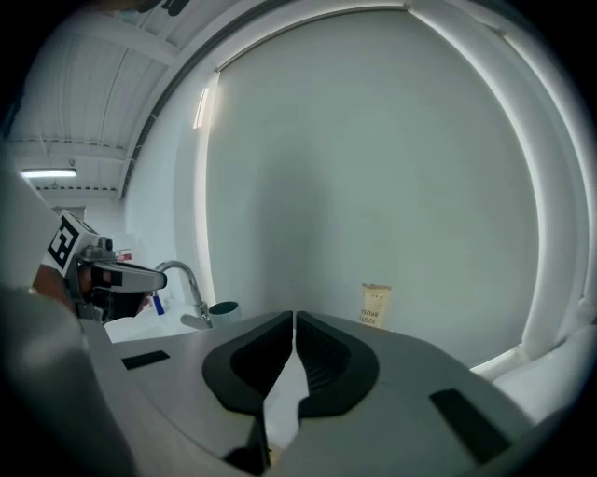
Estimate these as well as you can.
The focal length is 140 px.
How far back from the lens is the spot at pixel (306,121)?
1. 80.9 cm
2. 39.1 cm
2
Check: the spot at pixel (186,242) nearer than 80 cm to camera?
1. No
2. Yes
2
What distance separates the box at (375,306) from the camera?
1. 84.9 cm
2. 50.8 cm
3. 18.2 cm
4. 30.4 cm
3
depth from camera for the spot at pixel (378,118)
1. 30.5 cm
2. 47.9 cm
1
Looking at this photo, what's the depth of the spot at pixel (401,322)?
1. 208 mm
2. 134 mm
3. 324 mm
3
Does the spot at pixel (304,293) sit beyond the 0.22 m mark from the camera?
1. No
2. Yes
2
